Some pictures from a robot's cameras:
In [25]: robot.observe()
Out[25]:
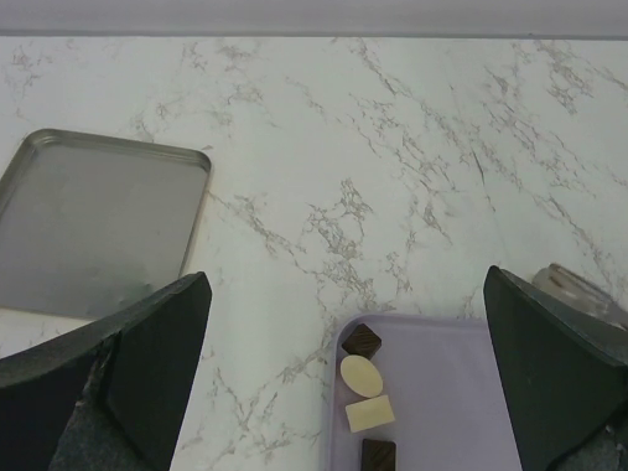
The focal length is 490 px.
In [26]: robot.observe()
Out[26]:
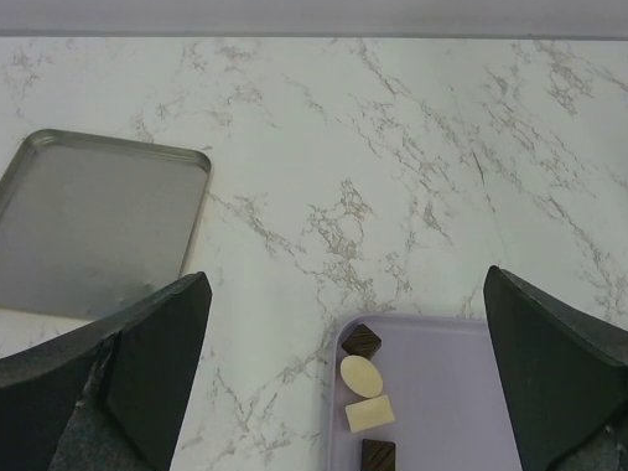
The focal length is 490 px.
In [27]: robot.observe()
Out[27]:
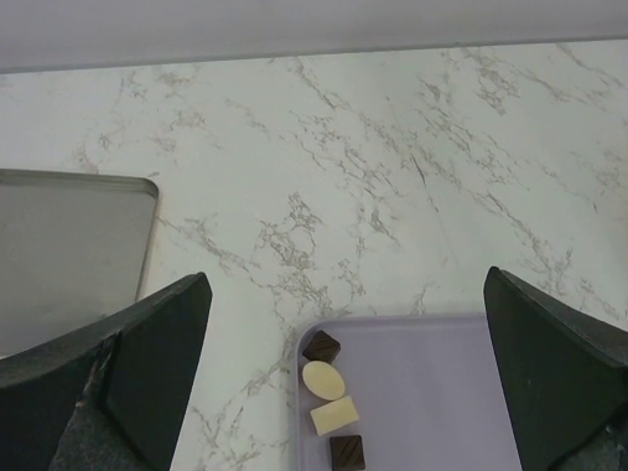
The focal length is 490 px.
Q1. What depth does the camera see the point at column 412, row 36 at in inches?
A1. 27.3in.

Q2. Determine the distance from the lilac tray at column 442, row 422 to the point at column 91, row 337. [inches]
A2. 15.2in.

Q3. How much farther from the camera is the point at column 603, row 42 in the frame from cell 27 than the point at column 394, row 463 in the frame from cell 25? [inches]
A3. 14.4in.

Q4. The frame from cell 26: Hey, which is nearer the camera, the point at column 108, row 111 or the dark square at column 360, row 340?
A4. The dark square at column 360, row 340.

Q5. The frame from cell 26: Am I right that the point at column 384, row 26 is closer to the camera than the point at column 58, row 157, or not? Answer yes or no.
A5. No.

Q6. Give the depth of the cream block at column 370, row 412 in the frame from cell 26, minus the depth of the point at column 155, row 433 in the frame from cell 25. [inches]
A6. 10.7in.

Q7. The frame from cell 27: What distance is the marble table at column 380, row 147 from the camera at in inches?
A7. 22.8in.

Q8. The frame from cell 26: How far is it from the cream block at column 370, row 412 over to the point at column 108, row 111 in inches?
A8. 16.2in.

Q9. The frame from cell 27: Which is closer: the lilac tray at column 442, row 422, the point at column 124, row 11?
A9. The lilac tray at column 442, row 422.

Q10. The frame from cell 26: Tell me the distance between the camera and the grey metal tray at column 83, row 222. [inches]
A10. 18.5in.

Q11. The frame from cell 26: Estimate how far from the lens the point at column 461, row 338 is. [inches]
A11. 17.1in.

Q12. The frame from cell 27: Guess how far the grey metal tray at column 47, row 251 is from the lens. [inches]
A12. 18.7in.

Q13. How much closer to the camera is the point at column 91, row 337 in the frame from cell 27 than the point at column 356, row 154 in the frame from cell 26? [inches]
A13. 17.0in.

